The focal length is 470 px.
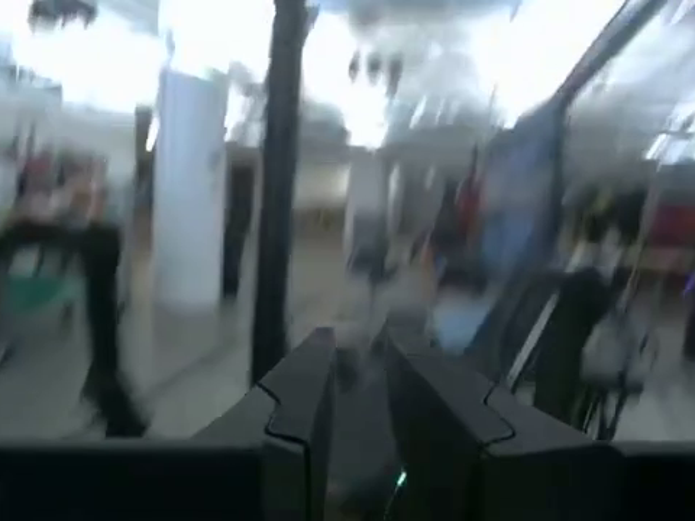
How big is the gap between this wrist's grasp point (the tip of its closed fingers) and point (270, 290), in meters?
0.50

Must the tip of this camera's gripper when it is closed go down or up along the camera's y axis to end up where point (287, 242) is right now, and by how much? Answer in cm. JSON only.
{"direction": "up", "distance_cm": 4.3}

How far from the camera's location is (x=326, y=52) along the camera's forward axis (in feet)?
11.80

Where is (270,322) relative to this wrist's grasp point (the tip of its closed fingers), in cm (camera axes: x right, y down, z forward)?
(-10.3, 6.0, 48.8)

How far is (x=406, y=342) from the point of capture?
0.317 ft

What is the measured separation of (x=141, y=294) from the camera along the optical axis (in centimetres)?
383.9

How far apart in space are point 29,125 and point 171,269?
4.878 ft

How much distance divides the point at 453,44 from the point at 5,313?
3.73m

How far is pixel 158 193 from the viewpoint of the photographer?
3.71 meters

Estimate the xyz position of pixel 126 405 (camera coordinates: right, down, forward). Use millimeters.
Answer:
(-314, 207, 643)

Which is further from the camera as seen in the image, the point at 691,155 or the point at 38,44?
the point at 691,155

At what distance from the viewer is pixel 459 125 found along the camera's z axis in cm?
364.9

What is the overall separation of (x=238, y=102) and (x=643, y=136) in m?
3.22

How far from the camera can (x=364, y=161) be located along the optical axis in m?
3.68

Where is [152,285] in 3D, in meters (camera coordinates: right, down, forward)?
(-1.641, 0.214, 3.846)

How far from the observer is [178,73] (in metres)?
3.62

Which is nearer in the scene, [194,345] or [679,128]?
[194,345]

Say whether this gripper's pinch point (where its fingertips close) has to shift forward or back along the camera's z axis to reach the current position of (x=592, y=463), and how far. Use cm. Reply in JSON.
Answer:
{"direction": "back", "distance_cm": 6.9}

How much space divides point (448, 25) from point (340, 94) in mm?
951

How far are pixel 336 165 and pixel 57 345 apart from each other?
238.3 cm

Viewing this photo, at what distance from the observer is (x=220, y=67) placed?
12.248 ft

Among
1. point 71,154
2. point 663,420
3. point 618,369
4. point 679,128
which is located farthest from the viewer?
point 679,128

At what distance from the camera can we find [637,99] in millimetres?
3715

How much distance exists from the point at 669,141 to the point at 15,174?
15.603 feet

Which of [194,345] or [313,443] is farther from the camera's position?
[194,345]

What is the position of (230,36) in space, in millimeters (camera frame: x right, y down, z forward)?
(-938, -1795, 3708)

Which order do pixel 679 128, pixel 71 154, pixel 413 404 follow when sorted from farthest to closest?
pixel 679 128
pixel 71 154
pixel 413 404
